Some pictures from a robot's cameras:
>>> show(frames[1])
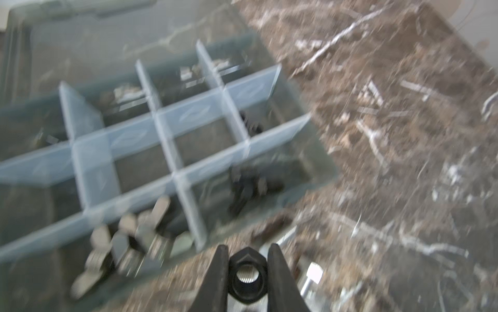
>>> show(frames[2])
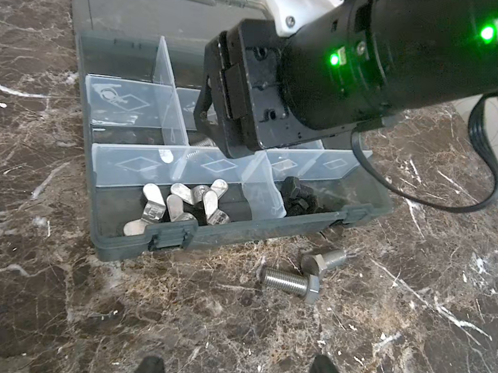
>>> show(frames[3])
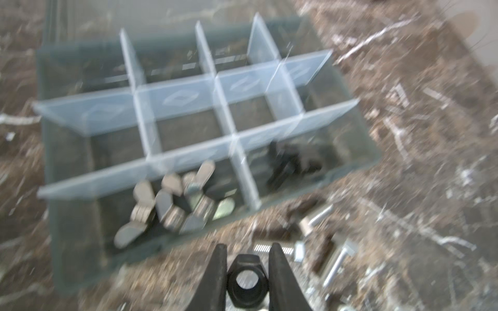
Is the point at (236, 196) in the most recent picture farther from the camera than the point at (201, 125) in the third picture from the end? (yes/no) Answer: no
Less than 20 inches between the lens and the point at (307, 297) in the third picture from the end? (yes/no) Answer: yes
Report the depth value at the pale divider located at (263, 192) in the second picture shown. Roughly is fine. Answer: 12 inches
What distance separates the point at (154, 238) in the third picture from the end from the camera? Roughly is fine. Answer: 7 inches
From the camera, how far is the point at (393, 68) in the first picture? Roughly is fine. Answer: 11 inches
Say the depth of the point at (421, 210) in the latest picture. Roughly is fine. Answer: 9 inches
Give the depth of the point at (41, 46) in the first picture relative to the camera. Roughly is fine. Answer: 10 inches
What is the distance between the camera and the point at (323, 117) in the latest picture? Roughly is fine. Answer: 8 inches
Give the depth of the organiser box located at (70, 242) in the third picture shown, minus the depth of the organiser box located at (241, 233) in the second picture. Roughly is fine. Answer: -5 inches
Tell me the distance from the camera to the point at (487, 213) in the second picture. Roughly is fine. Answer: 20 inches
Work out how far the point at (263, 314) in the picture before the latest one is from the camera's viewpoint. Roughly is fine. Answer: 11 inches
